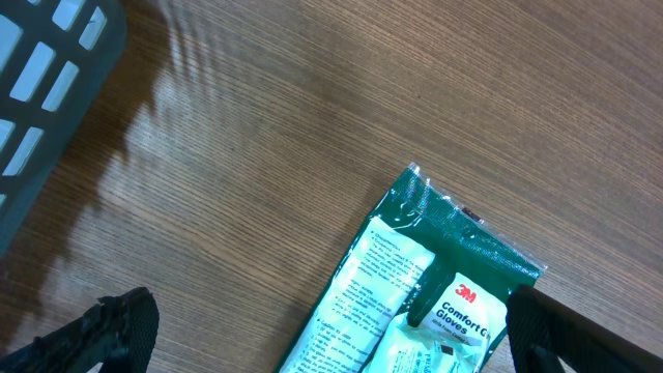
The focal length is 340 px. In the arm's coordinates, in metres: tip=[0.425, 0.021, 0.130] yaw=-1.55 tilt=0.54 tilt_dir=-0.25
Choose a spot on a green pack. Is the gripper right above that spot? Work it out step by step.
Green pack: pixel (427, 267)
Spot straight below the gripper: (299, 247)
Gap right in the picture ≈ 0.088 m
Gap up in the picture ≈ -0.014 m
Picture right, in the arm's axes = (cos(yaw), sin(yaw)) = (cos(-1.55), sin(-1.55)) = (0.021, -1.000)
Picture up, in the arm's axes = (-sin(yaw), cos(yaw)) = (1.000, 0.021)
Move = gap right * picture right + gap up * picture up = 0.088 * (0.021, -1.000) + (-0.014) * (1.000, 0.021) = (-0.012, -0.088) m
New position = tip + move = (0.425, 0.021) + (-0.012, -0.088) = (0.413, -0.067) m
Length of the move = sqrt((-0.012)^2 + (-0.088)^2) = 0.089 m
Lined up (within 0.02 m)? 0.089 >= 0.02, so no
